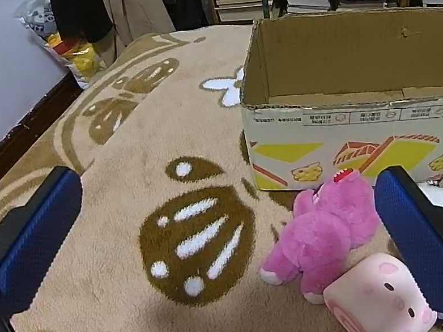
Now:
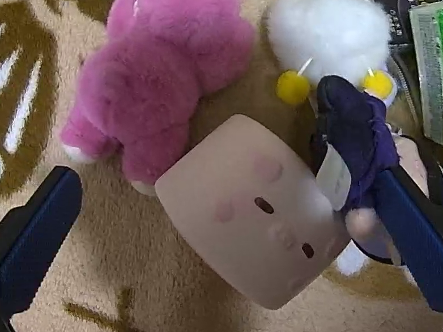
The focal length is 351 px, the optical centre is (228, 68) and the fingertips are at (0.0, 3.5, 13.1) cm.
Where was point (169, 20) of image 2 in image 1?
[338, 204]
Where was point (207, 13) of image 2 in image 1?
[358, 200]
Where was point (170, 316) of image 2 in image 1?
out of view
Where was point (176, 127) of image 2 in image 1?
[337, 261]
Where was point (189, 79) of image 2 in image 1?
[346, 236]
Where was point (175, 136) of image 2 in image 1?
[336, 266]
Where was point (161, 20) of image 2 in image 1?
[334, 204]
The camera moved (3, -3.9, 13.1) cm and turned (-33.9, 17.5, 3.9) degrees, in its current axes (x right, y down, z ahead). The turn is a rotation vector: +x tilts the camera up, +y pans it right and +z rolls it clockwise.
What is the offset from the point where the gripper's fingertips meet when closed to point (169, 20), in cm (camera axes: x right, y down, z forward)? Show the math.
Same point in image 1: (338, 204)
Lens distortion: too large to triangulate
Estimated depth ≈ 15.1 cm
Right of the camera = (x − centre x) × depth / focal length = (169 − 228) × 15.1 / 351 = -2.5 cm
Down from the camera = (y − centre y) × depth / focal length = (20 − 68) × 15.1 / 351 = -2.1 cm
From the fingertips = (right, down, depth) − fingertips = (-2.5, -2.1, 15.1) − (0.0, 3.5, 13.1) = (-2.5, -5.6, 2.0) cm
If I closed now, would that point be between the fingertips? no
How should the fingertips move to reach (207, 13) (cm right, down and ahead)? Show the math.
Same point in image 1: (358, 200)
Lens distortion: too large to triangulate
Estimated depth ≈ 15.4 cm
Right of the camera = (x − centre x) × depth / focal length = (207 − 228) × 15.4 / 351 = -0.9 cm
Down from the camera = (y − centre y) × depth / focal length = (13 − 68) × 15.4 / 351 = -2.4 cm
From the fingertips = (right, down, depth) − fingertips = (-0.9, -2.4, 15.4) − (0.0, 3.5, 13.1) = (-0.9, -5.9, 2.3) cm
If I closed now, would that point be between the fingertips? no
